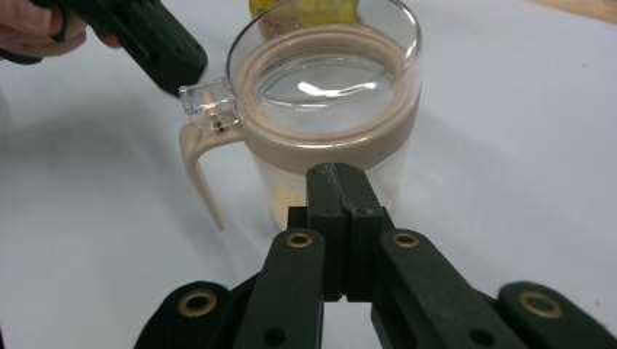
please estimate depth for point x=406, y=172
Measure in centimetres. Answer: It's roughly 21.3 cm from the lens.
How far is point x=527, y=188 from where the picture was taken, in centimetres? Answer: It's roughly 19.6 cm from the lens.
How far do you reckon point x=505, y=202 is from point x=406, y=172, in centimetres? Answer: The distance is about 6.1 cm.
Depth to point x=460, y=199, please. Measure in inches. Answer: Depth: 7.7 in.
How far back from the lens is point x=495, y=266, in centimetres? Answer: Looks like 16.9 cm.
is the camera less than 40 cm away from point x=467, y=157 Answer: Yes.
